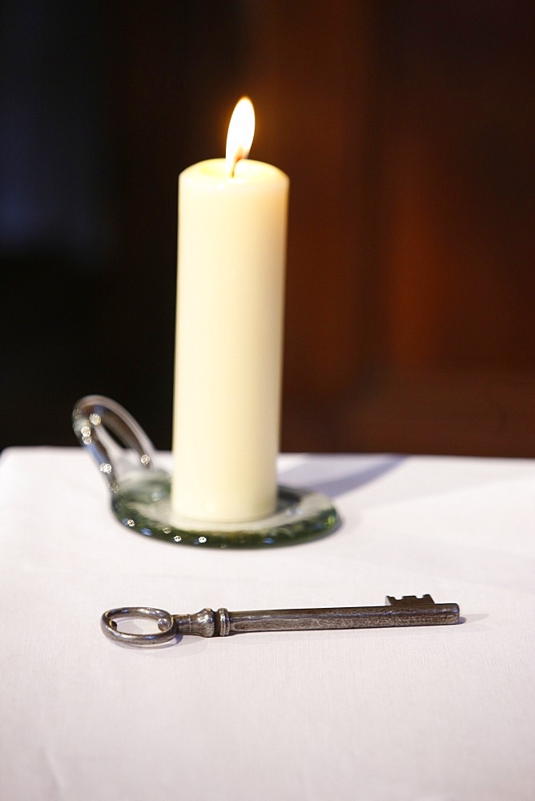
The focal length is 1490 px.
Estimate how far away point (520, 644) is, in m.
0.582
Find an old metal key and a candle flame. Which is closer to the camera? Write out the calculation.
Old metal key: pixel (276, 619), depth ≈ 58.1 cm
Candle flame: pixel (239, 134), depth ≈ 67.2 cm
Compare the depths: 58.1 < 67.2
Closer: old metal key
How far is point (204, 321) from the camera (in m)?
0.687
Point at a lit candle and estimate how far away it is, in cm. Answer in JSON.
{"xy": [229, 332], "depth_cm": 68.6}
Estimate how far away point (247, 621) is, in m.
0.580
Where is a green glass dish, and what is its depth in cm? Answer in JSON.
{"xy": [154, 491], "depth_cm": 73.3}
